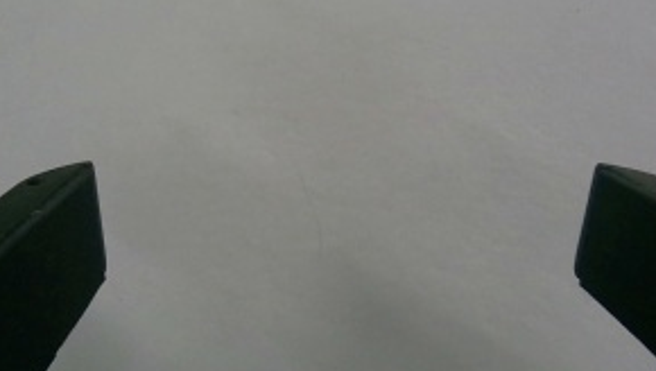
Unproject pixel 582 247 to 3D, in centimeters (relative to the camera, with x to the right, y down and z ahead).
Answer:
(4.7, 1.1, 9.6)

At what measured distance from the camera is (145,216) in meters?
0.158

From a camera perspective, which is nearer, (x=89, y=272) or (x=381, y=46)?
(x=89, y=272)

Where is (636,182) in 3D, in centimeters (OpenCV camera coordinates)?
(5.1, -0.1, 8.6)

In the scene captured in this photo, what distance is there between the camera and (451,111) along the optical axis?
0.177 metres

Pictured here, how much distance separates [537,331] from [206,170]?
11.3cm

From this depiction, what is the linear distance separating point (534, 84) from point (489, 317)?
3.40 inches

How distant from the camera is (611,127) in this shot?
17.7cm

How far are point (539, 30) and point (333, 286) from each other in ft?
0.415

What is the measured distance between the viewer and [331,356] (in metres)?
0.145

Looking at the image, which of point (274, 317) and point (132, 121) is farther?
point (132, 121)

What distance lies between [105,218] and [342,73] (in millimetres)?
97

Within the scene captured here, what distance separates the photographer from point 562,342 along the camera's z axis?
15.0 centimetres

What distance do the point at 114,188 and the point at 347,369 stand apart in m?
0.094

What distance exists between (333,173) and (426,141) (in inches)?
1.35

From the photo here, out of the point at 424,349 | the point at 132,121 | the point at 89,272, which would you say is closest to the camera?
the point at 89,272

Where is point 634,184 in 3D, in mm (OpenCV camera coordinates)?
(50, 0, 85)

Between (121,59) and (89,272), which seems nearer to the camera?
(89,272)

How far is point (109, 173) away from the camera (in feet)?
0.535

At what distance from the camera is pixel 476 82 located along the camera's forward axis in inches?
7.16

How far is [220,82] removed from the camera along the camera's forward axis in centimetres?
17.8

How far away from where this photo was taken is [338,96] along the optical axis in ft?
0.582

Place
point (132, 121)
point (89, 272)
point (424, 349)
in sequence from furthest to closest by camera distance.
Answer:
point (132, 121)
point (424, 349)
point (89, 272)
